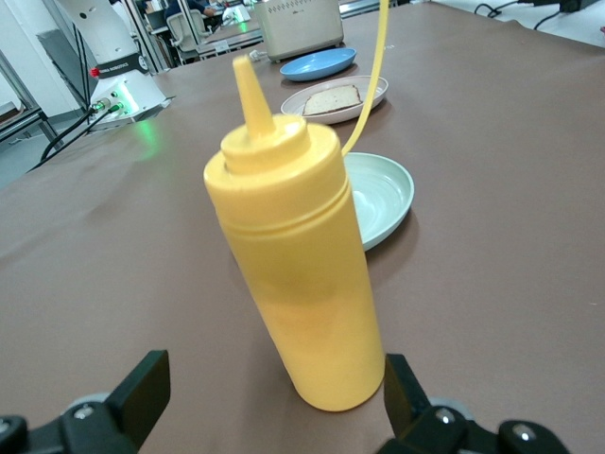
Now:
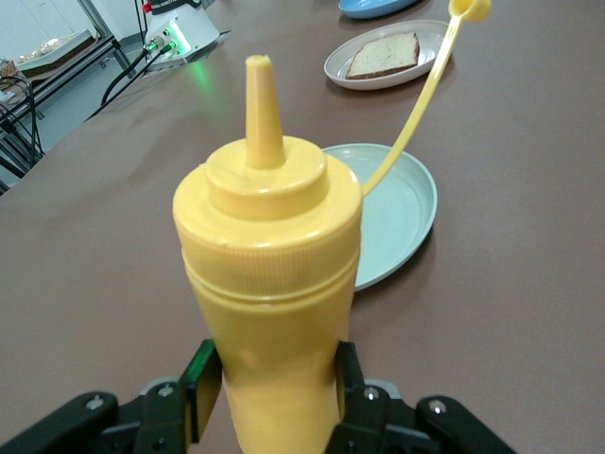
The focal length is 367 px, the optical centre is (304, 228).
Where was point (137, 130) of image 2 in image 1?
[92, 175]
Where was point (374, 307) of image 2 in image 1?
[378, 267]
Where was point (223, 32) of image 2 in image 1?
[168, 97]
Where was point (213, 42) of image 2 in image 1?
[158, 105]
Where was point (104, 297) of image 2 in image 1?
[87, 311]
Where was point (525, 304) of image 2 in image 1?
[500, 242]
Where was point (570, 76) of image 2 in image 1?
[481, 105]
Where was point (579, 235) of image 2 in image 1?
[523, 195]
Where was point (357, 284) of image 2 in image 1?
[363, 245]
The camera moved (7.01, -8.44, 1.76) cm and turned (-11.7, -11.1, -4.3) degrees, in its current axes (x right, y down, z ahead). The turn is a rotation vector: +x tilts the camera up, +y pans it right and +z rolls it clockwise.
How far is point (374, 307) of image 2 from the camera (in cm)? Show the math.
Match in image 1: (378, 267)
Lens distortion: small
With the camera's turn undone = (378, 267) rotated by (11.7, 11.1, 4.3) degrees = (455, 200)
Parallax in y = 200 − 307 = -107 px
Pixels from centre = 200 − 228 = -28 px
Depth = (focal length × move down − pixels from centre × move ahead) ÷ parallax = (367 × (-8.44) − (-28) × 1.76) ÷ (-107) = (-3097.48 − (-49.28)) ÷ (-107) = -3048.2 ÷ (-107) = 28.5 cm
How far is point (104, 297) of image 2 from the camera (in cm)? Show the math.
Match in image 1: (87, 311)
Lens distortion: small
With the camera's turn undone = (87, 311) rotated by (11.7, 11.1, 4.3) degrees = (175, 219)
Parallax in y = 219 − 297 = -78 px
Pixels from centre = 219 − 228 = -9 px
Depth = (focal length × move down − pixels from centre × move ahead) ÷ parallax = (367 × (-8.44) − (-9) × 1.76) ÷ (-78) = (-3097.48 − (-15.84)) ÷ (-78) = -3081.64 ÷ (-78) = 39.5 cm
